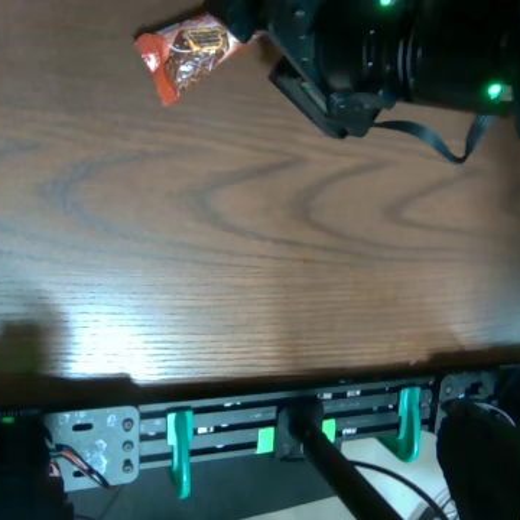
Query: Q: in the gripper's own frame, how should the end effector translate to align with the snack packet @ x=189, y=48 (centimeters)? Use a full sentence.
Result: In its own frame, the gripper should go toward the snack packet @ x=189, y=48 by 1.8 cm to the left and 6.1 cm up.
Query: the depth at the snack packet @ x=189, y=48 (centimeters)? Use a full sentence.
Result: Judging by eye, the snack packet @ x=189, y=48 is 34.8 cm from the camera.
